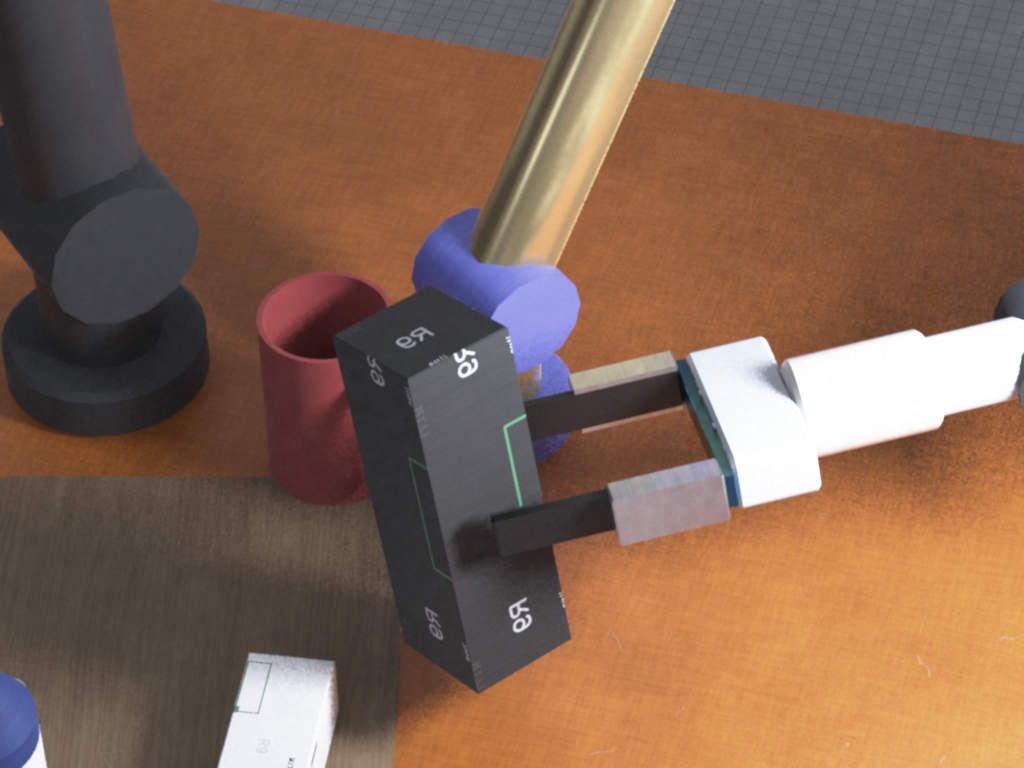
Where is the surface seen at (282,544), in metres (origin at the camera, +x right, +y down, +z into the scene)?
(-0.132, 0.092, 1.852)

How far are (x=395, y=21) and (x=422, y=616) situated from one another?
1689mm

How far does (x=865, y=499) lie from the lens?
187.5 centimetres

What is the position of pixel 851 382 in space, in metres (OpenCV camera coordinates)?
(0.176, -0.001, 1.674)

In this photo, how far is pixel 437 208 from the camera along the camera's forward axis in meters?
2.071

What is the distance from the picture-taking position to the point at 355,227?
6.755 feet

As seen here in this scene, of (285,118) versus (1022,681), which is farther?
(285,118)

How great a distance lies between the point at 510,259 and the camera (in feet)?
5.957

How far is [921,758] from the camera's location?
1733mm

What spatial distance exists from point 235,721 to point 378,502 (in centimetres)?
13.8

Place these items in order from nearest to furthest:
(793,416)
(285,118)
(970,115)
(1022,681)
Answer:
1. (793,416)
2. (1022,681)
3. (285,118)
4. (970,115)

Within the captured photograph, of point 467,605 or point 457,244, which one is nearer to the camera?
point 467,605

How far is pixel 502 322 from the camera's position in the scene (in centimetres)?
181.4

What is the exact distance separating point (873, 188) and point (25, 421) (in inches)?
22.21

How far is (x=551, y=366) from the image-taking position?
1.910m

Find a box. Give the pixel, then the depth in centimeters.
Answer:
[451,483], 163.9 centimeters

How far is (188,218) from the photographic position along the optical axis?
1.853 metres

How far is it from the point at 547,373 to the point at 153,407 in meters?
0.234
